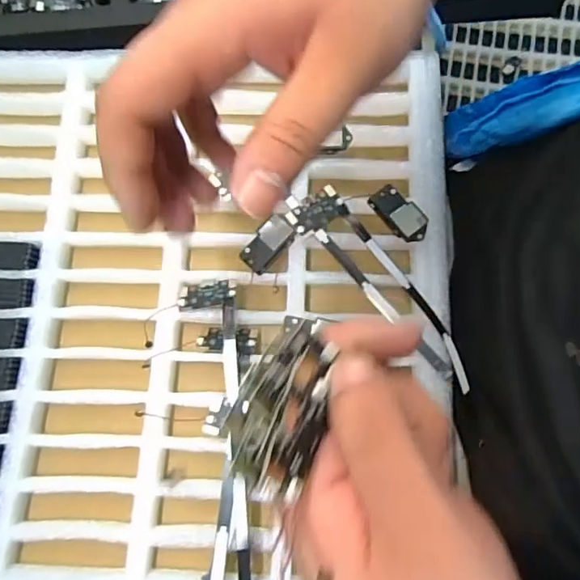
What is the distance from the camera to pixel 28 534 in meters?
0.320

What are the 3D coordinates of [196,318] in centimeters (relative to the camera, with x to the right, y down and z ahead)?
(-5.7, 1.7, 33.9)

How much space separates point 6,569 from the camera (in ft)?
1.041

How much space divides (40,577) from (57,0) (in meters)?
0.409

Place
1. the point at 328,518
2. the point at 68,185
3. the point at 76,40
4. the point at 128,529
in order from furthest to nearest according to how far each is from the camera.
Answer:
the point at 76,40, the point at 68,185, the point at 128,529, the point at 328,518

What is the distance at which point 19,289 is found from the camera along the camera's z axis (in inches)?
13.78

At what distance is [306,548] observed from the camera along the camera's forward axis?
16.1cm

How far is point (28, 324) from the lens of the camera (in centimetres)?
34.7

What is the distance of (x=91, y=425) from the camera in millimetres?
353

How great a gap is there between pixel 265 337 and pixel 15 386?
152mm

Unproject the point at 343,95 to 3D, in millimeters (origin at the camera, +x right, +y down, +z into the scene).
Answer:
(18, -63, 173)

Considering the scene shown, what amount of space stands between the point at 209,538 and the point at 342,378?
0.193 metres

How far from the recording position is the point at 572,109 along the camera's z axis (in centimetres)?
31.8

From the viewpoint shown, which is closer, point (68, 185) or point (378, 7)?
point (378, 7)

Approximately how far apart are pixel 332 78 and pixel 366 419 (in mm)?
106

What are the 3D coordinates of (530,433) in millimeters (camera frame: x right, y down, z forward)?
(140, 83, 314)

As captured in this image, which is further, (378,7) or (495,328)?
(495,328)

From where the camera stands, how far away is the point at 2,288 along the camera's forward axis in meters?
0.351

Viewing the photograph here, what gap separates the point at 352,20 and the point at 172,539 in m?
0.281

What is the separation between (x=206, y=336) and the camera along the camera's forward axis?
13.45 inches

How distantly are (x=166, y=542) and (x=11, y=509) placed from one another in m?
0.091

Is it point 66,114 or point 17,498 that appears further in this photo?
point 66,114

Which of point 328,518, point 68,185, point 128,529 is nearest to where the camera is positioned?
point 328,518
